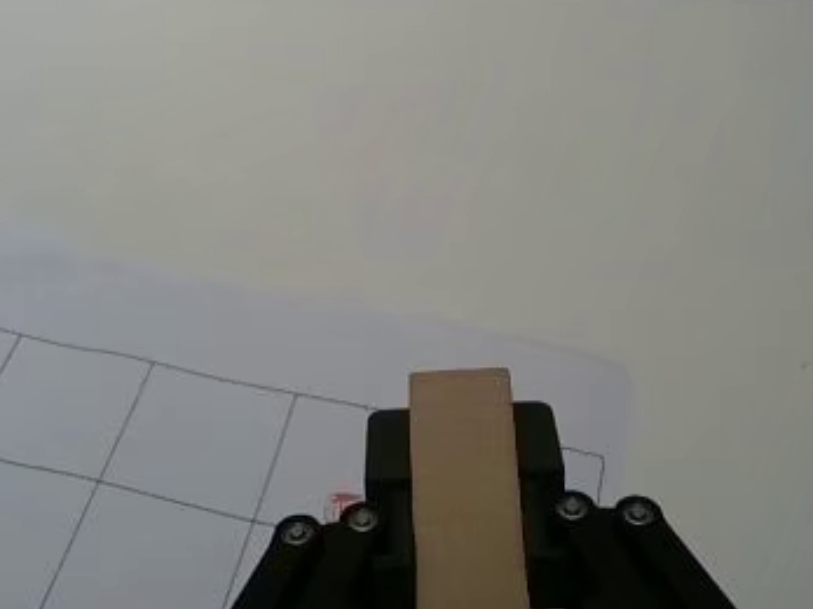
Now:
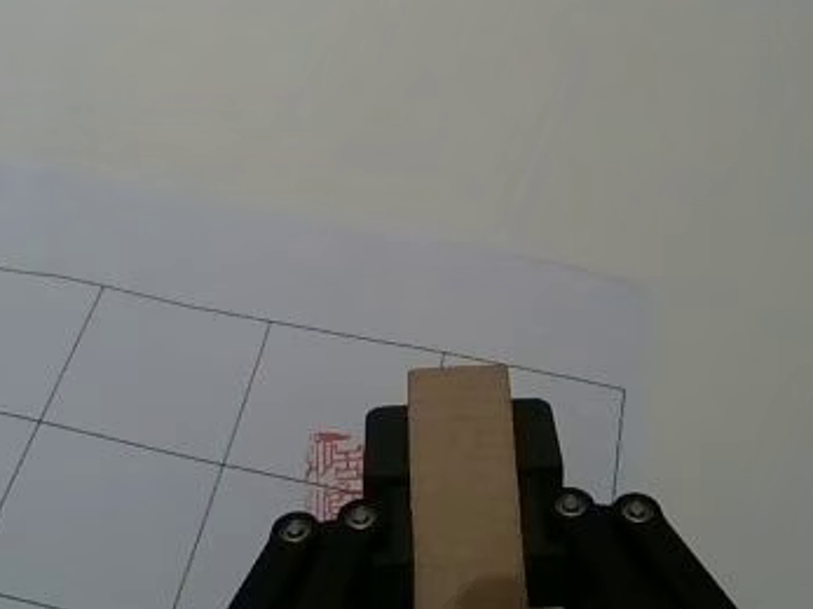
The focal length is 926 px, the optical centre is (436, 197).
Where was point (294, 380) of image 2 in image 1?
[316, 446]
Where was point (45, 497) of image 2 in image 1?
[103, 547]
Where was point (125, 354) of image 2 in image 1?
[171, 423]
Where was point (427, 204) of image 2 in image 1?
[435, 288]
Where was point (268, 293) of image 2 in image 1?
[295, 369]
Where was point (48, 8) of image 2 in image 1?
[108, 112]
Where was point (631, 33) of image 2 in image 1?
[621, 130]
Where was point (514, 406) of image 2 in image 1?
on the gripper
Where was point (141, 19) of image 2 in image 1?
[188, 122]
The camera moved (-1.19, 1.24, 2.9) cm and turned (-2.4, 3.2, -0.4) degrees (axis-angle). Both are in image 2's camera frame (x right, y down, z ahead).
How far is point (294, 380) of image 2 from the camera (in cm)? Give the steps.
Same point in image 1: (316, 446)
Lens distortion: small
With the camera's turn undone = (316, 446) rotated by (2.4, -3.2, 0.4) degrees = (263, 406)
Shift in x = 263 - 294 = -31 px
Pixels from centre = 263 - 436 = -173 px
Depth = (focal length · move right - pixels from centre · move ahead) / shift = (926 · (-1.19) - (-173) · 2.9) / (-31) = (-1101.94 - (-501.7)) / (-31) = -600.24 / (-31) = 19.4 cm
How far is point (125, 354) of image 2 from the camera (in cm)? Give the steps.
Same point in image 1: (171, 423)
Lens distortion: small
With the camera's turn undone = (171, 423) rotated by (2.4, -3.2, 0.4) degrees = (115, 384)
Shift in y = 384 - 354 = 30 px
Pixels from centre = 384 - 197 = 187 px
Depth = (focal length · move down - pixels from centre · move ahead) / shift = (926 · 1.24 - 187 · 2.9) / 30 = (1148.24 - 542.3) / 30 = 605.94 / 30 = 20.2 cm
